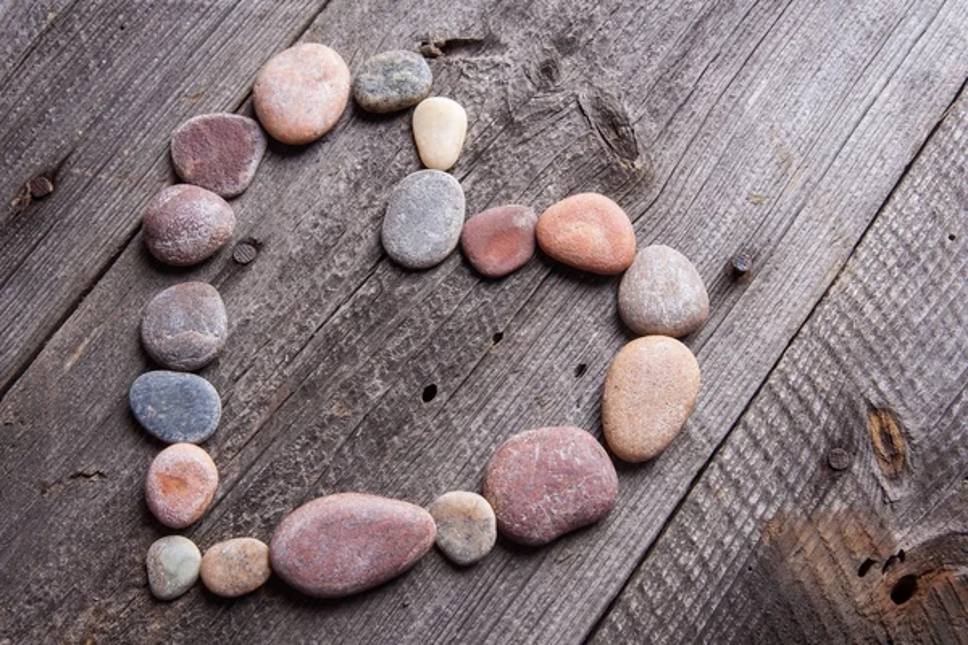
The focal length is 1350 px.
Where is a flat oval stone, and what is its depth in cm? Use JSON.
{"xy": [349, 544], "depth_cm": 47.6}
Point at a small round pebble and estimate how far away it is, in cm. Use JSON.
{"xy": [423, 220], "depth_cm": 49.6}
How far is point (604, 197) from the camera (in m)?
0.500
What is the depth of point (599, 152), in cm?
50.9
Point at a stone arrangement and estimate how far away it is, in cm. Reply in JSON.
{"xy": [415, 242], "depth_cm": 49.6}
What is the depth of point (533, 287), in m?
0.504
